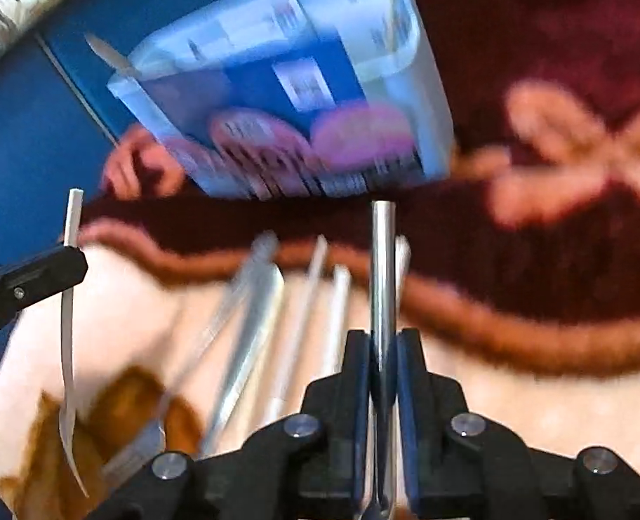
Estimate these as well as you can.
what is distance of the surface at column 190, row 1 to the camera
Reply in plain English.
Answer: The surface at column 190, row 1 lies at roughly 29.1 in from the camera.
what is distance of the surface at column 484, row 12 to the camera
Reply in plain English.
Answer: The surface at column 484, row 12 lies at roughly 12.8 in from the camera.
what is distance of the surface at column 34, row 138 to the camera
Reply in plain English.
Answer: The surface at column 34, row 138 lies at roughly 24.2 in from the camera.
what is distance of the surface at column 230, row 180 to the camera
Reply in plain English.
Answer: The surface at column 230, row 180 lies at roughly 11.1 in from the camera.
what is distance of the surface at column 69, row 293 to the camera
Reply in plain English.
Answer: The surface at column 69, row 293 lies at roughly 7.6 in from the camera.
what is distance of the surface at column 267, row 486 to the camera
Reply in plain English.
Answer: The surface at column 267, row 486 lies at roughly 2.6 in from the camera.
